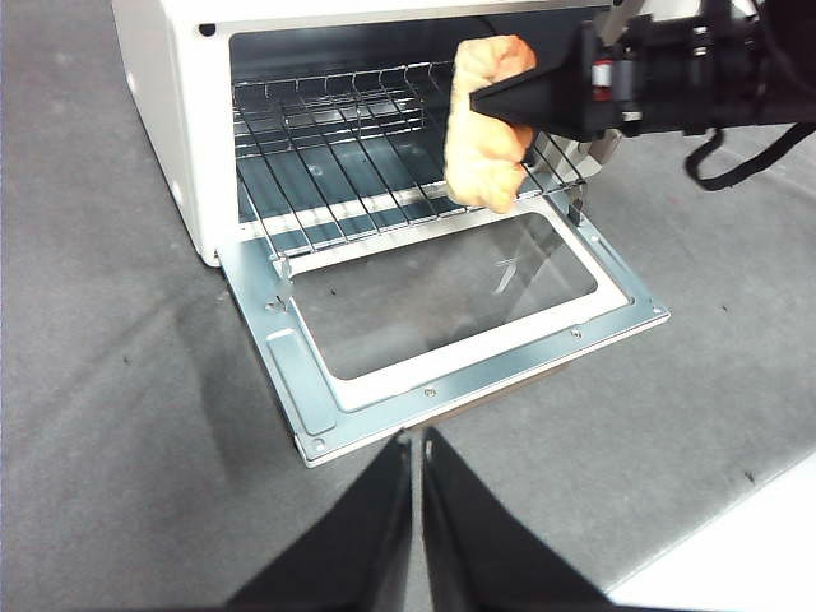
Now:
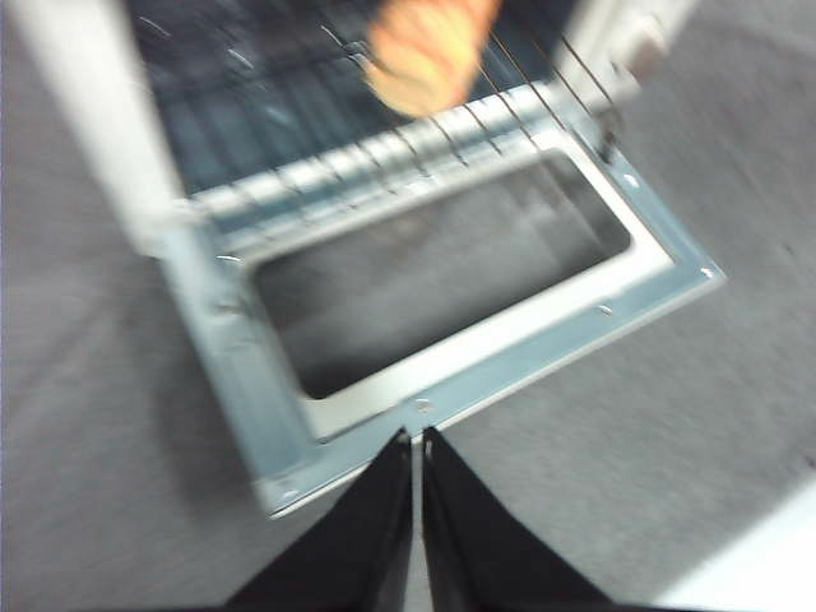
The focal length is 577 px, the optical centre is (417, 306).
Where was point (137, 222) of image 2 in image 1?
[209, 232]
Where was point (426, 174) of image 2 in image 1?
[431, 226]
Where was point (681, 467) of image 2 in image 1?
[640, 470]
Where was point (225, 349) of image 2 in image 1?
[272, 338]
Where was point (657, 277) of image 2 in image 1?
[617, 312]
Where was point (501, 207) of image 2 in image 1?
[491, 257]
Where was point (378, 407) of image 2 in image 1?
[394, 390]
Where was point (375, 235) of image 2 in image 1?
[388, 269]
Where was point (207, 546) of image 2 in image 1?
[241, 501]
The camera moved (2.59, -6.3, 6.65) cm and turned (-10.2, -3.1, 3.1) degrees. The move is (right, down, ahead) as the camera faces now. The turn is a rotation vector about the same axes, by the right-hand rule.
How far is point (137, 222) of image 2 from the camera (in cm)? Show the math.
In image 1: (209, 232)
Lens distortion: small
Corrected for the turn = (209, 232) rotated by (10.2, 3.1, -3.1) degrees = (230, 137)
Parallax in x = 230 - 137 = 93 px
Pixels from centre = 230 - 417 = -187 px
Depth = (focal length · move right - pixels from centre · move ahead) / parallax = (577 · 2.59 - (-187) · 6.65) / 93 = (1494.43 - (-1243.55)) / 93 = 2737.98 / 93 = 29.4 cm
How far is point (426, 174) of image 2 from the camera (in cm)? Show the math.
In image 1: (431, 226)
Lens distortion: small
Corrected for the turn = (431, 226) rotated by (10.2, 3.1, -3.1) degrees = (456, 116)
Parallax in y = 116 - 174 = -58 px
Pixels from centre = 116 - 306 = -190 px
Depth = (focal length · move down - pixels from centre · move ahead) / parallax = (577 · (-6.3) - (-190) · 6.65) / (-58) = (-3635.1 - (-1263.5)) / (-58) = -2371.6 / (-58) = 40.9 cm
